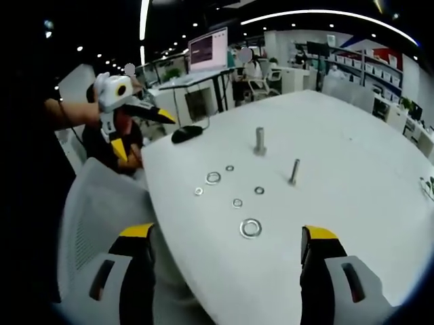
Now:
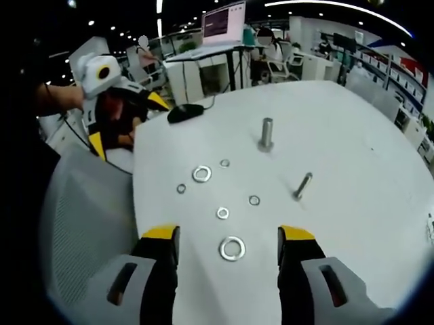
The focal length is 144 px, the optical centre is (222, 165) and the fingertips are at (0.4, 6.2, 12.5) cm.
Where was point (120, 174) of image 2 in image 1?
[136, 188]
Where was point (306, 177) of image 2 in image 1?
[295, 163]
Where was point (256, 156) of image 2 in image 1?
[254, 159]
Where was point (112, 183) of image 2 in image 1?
[130, 197]
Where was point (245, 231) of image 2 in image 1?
[257, 214]
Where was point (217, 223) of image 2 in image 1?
[234, 211]
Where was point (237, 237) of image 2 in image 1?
[253, 219]
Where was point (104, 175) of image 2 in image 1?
[121, 189]
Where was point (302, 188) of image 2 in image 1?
[294, 173]
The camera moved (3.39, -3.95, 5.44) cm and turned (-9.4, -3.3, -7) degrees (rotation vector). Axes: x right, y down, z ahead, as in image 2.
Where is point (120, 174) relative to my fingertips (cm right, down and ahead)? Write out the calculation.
In image 1: (136, 188)
Lens distortion: too large to triangulate
Depth by eye ≈ 25.7 cm
Right of the camera ≈ -22.3 cm
Down from the camera ≈ 2.0 cm
Offset = (right, down, depth) − fingertips = (-22.3, 2.0, 25.7) − (0.4, 6.2, 12.5) = (-22.7, -4.2, 13.2) cm
Would closing now pinch that exact spot? no
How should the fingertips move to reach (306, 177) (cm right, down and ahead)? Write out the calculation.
In image 1: (295, 163)
Lens distortion: large, but it mostly cancels out here
Without the rotation = (295, 163) rotated by (9.4, 3.3, 7) degrees = (308, 149)
Parallax in y = 149 − 177 = -28 px
Pixels from centre = 149 − 165 = -16 px
Depth = (focal length × move down − pixels from centre × move ahead) / parallax = (144 × (-3.95) − (-16) × 5.44) / (-28) = (-568.8 − (-87.04)) / (-28) = -481.76 / (-28) = 17.2 cm
Right of the camera ≈ 11.4 cm
Down from the camera ≈ 1.7 cm
Offset = (right, down, depth) − fingertips = (11.4, 1.7, 17.2) − (0.4, 6.2, 12.5) = (11.0, -4.5, 4.7) cm
Would closing now pinch that exact spot? no
